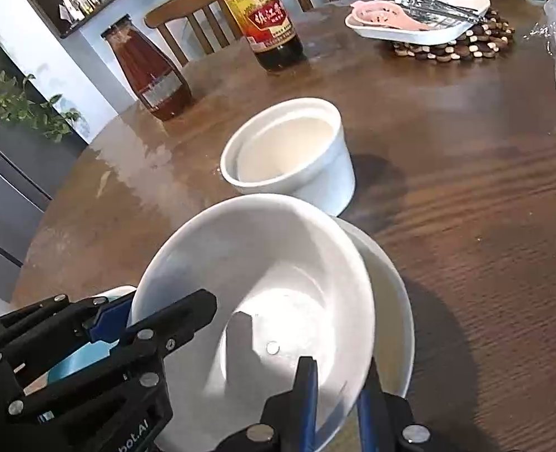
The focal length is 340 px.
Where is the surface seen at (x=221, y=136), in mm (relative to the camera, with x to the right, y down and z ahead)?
(-68, -104, 385)

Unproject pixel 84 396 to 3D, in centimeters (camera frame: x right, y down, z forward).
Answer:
(-6.8, 5.2, 9.2)

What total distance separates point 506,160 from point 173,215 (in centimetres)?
29.8

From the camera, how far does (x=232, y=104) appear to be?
427mm

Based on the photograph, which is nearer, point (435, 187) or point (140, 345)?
point (140, 345)

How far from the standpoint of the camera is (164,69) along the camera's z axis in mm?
450

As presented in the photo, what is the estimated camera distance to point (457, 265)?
17.8 centimetres

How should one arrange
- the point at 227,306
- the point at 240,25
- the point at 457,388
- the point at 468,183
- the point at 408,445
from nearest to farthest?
the point at 408,445 → the point at 457,388 → the point at 227,306 → the point at 468,183 → the point at 240,25

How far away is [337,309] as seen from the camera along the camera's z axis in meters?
0.137

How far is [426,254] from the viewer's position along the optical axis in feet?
0.627

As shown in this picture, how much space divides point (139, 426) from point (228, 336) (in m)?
0.092

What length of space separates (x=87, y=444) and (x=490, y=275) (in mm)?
202

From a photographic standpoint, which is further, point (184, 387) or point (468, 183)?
point (468, 183)

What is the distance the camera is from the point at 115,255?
34.9 cm

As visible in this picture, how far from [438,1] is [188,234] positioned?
373 millimetres

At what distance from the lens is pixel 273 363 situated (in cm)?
15.6

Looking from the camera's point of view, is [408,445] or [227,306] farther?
[227,306]

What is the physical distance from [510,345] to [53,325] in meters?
0.224

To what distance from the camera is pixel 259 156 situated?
250 millimetres

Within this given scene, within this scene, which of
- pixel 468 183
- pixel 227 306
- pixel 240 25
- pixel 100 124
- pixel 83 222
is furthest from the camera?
pixel 100 124

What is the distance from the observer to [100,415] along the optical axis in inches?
3.34

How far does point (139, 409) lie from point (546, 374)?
7.12 inches

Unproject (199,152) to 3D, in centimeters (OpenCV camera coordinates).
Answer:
(-9.3, -8.7, 38.7)
